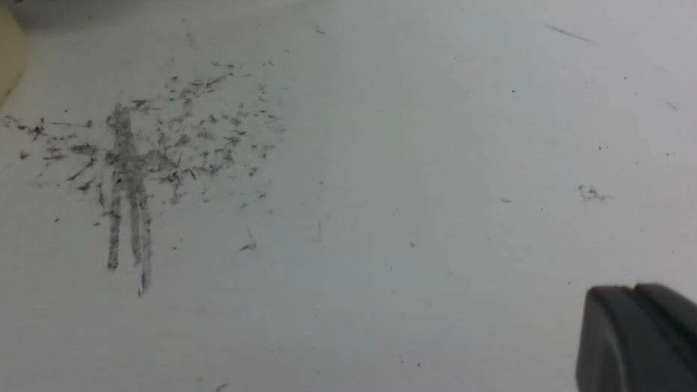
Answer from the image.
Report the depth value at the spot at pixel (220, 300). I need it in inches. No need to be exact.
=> 12
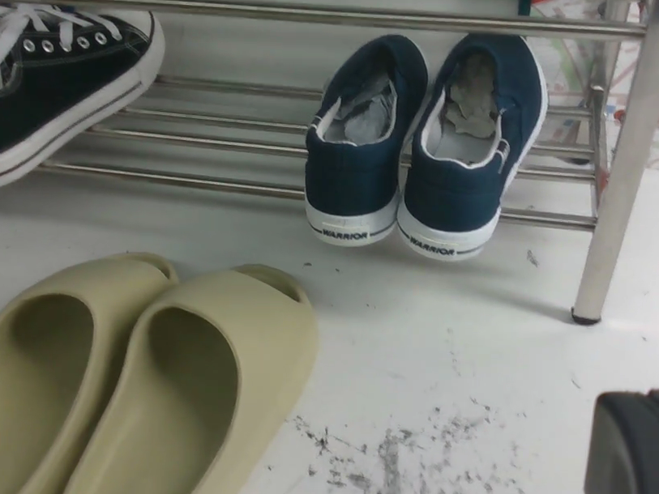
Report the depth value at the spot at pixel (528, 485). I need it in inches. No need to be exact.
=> 18
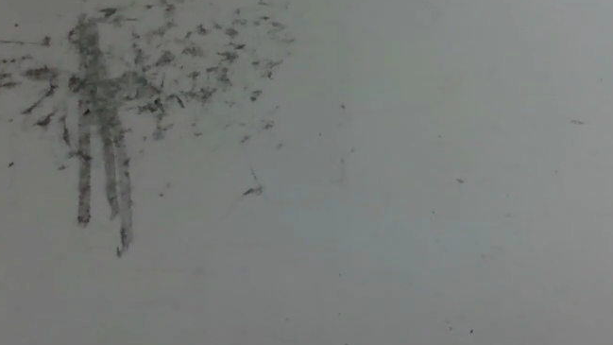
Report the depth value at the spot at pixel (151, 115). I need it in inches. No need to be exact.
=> 14
